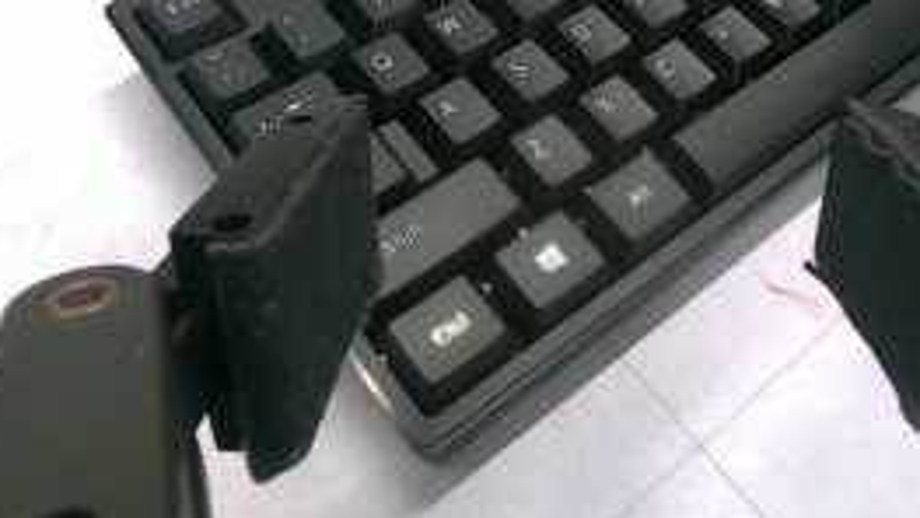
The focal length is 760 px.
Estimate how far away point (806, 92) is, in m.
0.175
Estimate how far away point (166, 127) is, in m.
0.177
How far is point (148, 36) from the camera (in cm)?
16.8
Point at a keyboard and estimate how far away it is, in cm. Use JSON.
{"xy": [606, 5], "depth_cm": 18.4}
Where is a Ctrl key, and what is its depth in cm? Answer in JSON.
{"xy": [449, 341], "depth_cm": 13.7}
